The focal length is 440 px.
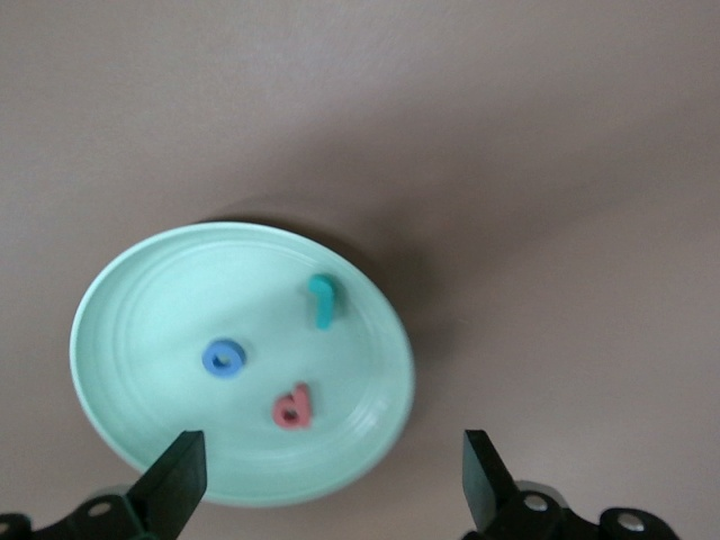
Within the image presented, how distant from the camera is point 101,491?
31.8 centimetres

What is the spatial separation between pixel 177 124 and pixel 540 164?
196 millimetres

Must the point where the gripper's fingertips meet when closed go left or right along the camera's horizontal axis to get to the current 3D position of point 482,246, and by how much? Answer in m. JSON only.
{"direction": "right", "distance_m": 0.080}

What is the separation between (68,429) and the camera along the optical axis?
0.297 m

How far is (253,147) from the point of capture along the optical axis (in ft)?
0.757

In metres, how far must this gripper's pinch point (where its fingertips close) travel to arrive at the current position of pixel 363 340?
0.108

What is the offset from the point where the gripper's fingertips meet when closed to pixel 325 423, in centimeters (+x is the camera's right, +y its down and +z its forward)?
(-1.5, 3.8, 12.8)

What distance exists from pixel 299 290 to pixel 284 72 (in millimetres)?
118

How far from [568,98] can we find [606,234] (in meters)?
0.083

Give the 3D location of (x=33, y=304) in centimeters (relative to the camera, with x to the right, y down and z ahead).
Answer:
(-19.9, 1.8, 26.1)

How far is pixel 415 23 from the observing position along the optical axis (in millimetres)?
211

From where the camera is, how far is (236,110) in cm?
22.4

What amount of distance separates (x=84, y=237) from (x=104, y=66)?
9.3 cm

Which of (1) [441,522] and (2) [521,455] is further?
(1) [441,522]

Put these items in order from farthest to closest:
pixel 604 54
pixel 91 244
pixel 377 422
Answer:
pixel 377 422, pixel 91 244, pixel 604 54

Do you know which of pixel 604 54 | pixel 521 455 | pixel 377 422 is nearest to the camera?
pixel 604 54

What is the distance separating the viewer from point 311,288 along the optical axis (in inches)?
9.89

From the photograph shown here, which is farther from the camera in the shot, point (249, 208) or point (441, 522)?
point (441, 522)

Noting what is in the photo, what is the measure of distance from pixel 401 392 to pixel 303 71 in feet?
0.614

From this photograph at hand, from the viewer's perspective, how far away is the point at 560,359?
287 millimetres

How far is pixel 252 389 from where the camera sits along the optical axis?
0.928 ft

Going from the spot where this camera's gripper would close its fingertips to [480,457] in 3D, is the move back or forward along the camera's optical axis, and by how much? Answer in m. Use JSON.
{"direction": "back", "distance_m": 0.036}

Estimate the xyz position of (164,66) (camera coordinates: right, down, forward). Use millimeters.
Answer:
(-99, -103, 215)

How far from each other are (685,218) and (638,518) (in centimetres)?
22.2

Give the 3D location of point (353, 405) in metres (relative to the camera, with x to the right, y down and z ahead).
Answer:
(-0.006, 0.086, 0.286)

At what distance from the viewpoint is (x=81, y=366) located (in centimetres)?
25.0

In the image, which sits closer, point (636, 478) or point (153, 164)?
point (153, 164)
